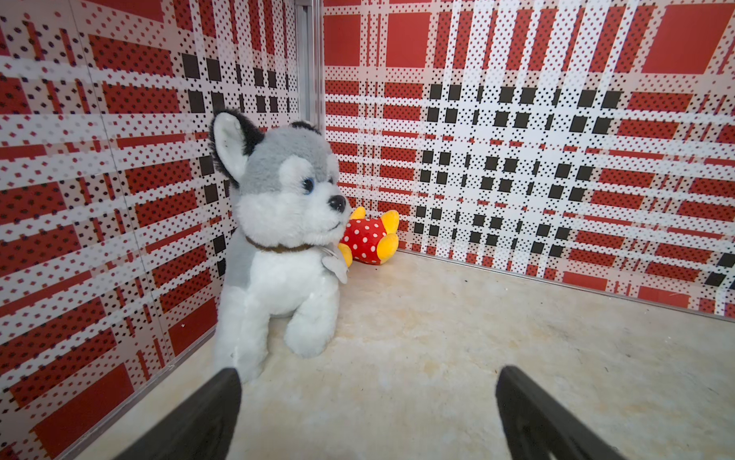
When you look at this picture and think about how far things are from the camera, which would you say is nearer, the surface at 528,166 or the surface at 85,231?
The surface at 85,231
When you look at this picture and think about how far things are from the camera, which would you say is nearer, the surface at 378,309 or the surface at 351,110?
The surface at 378,309
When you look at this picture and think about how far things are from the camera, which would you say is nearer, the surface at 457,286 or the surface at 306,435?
The surface at 306,435
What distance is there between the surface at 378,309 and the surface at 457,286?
143 mm
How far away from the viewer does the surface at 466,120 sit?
459 mm
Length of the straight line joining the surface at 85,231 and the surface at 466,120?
504 mm
